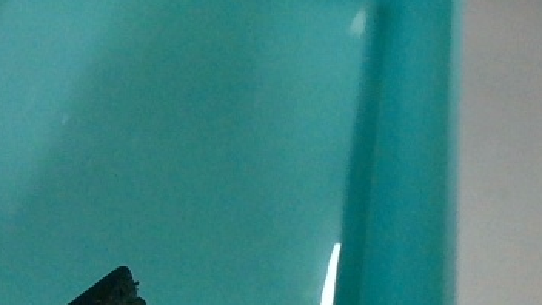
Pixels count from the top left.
[request] Robot, how far forward along the gripper's axis is the light turquoise blue bin from your fingertips? Use a full sentence.
[reply] The approach-axis offset between the TCP and the light turquoise blue bin is 9.7 inches.
[request] How far do I shift left or right to line up with the light turquoise blue bin? Use a full sentence.
[reply] Lining my fingers up with the light turquoise blue bin takes a sideways move of 4.5 inches left.
